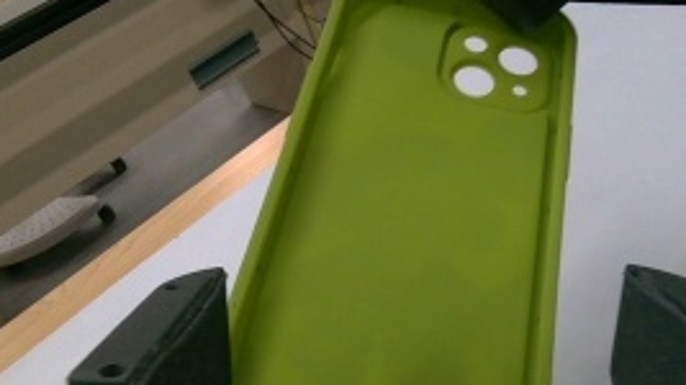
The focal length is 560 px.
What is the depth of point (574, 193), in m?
0.33
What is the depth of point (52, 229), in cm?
171.6
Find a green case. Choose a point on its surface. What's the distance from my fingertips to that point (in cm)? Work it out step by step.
Where the fingertips would meet: pixel (411, 305), depth ≈ 11.4 cm
Green case: pixel (394, 299), depth ≈ 14.0 cm
Forward = object depth − fingertip depth = 14.0 − 11.4 = 2.6 cm
Right of the fingertips ≈ -0.2 cm
Down from the fingertips ≈ 0.0 cm
Total distance = √(forward² + right² + down²) = √(2.6² + (-0.2)² + 0.0²) = 2.6 cm
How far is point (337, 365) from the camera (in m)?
0.13
